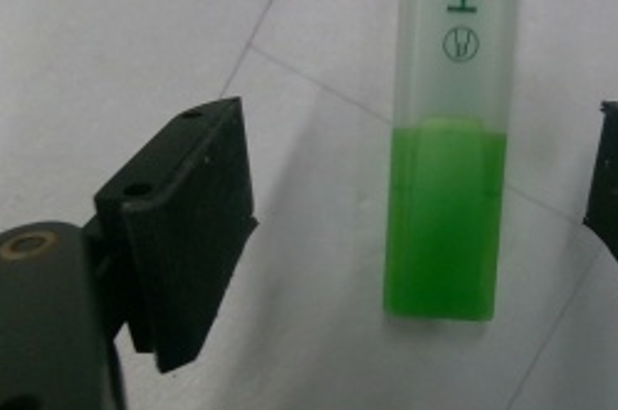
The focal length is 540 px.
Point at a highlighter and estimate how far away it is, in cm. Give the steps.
Position in the image: (446, 124)
Endpoints: (393, 101), (509, 107)
Apparent size = √((509 - 393)² + (107 - 101)²) = 116 px
Real size ≈ 2.4 cm
Depth = focal length × real size / apparent size = 540 × 2.4 / 116 = 11.2 cm
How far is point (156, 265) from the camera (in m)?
0.08
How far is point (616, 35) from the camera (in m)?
0.12
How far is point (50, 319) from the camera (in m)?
0.06
